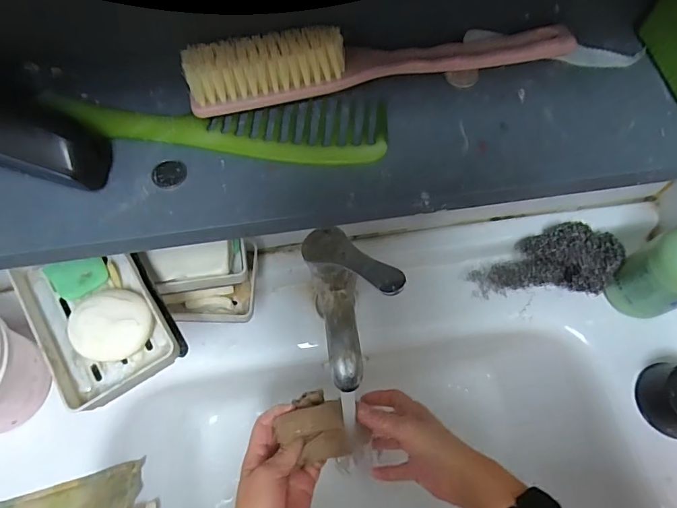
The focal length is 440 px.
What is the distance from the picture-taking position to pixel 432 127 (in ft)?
0.842

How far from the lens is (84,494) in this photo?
0.464m

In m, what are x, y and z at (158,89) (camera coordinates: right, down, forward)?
(-0.110, -0.101, 0.273)

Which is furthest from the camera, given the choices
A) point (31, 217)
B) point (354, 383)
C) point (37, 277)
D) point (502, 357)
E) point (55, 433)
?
point (502, 357)

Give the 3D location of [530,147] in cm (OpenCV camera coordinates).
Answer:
(10.9, -6.0, 25.1)

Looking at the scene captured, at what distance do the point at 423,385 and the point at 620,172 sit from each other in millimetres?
418

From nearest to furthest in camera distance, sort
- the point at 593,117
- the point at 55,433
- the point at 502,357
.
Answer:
the point at 593,117 < the point at 55,433 < the point at 502,357

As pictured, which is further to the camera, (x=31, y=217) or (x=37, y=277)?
(x=37, y=277)

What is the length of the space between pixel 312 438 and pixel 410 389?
0.651 ft

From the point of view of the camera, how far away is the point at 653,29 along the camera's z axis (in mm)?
270

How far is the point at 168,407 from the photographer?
0.560 m

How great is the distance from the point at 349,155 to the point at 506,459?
492 mm

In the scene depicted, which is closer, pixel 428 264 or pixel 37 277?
pixel 37 277

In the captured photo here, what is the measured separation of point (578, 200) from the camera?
1.810ft

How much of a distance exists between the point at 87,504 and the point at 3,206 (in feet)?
1.221

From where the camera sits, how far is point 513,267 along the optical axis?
523 mm

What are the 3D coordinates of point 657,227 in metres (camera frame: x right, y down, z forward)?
(0.394, -0.033, 0.549)

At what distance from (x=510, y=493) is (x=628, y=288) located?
10.68 inches

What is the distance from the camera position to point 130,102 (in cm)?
26.8

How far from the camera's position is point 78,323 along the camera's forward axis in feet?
1.044

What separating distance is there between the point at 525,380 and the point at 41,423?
564 mm

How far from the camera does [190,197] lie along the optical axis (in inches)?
9.44
